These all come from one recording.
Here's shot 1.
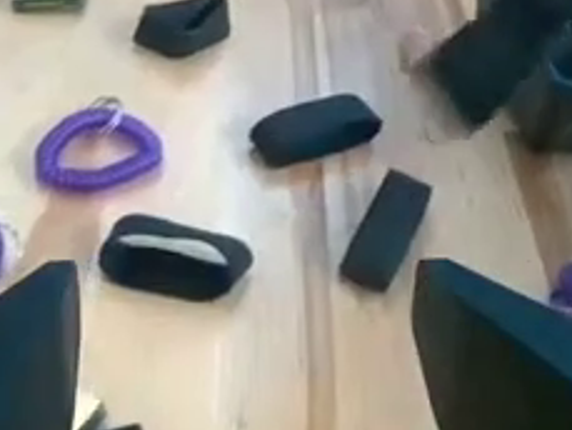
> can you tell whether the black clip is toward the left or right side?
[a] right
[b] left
b
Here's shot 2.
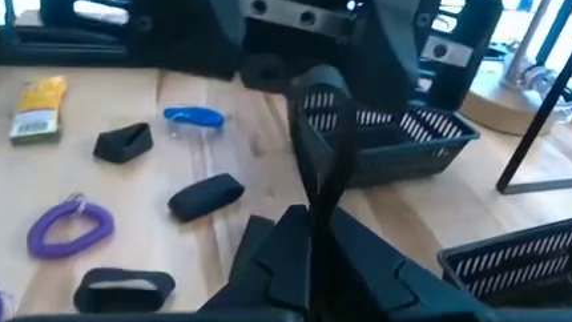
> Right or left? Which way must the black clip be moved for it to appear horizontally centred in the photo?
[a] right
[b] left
a
